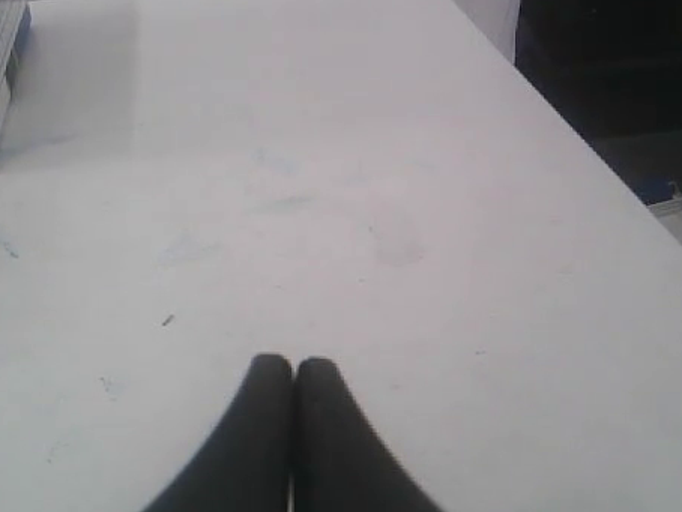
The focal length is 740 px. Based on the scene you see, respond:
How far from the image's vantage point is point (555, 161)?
452 millimetres

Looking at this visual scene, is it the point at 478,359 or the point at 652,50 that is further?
the point at 652,50

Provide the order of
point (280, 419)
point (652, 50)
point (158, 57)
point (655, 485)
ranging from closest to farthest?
point (280, 419) → point (655, 485) → point (158, 57) → point (652, 50)

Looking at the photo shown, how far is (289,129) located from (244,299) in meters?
0.161

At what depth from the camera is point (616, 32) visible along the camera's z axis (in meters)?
2.109

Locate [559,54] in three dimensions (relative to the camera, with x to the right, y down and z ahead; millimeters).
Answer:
(586, -543, 2019)

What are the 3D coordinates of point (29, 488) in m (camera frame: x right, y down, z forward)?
(-0.116, 0.086, 0.275)

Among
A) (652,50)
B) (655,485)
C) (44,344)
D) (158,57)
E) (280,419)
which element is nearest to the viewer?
(280,419)

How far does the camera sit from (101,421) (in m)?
0.298

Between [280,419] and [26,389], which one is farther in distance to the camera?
[26,389]

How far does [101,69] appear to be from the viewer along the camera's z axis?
0.540 meters

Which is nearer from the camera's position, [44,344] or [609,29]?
[44,344]

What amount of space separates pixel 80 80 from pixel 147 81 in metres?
0.050

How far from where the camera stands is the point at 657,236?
1.307 ft

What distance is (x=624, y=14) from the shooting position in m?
2.074

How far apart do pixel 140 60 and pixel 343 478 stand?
0.525 meters

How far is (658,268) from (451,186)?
0.115 meters

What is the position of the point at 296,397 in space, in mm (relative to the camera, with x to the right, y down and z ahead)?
(-6, 19, 102)

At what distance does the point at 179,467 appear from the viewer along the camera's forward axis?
284 millimetres

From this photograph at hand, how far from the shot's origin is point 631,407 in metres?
0.312

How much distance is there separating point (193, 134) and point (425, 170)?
151 mm

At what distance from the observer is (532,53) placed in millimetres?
2026

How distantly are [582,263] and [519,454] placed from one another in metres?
0.124
